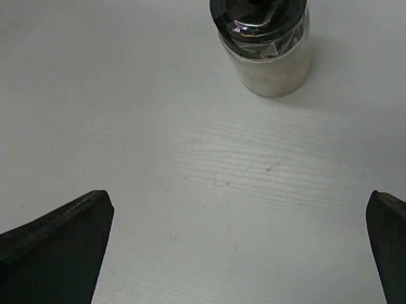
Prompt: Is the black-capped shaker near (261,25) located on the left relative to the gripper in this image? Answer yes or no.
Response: no

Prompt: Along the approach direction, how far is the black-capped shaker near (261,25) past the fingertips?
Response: Approximately 5.5 inches.

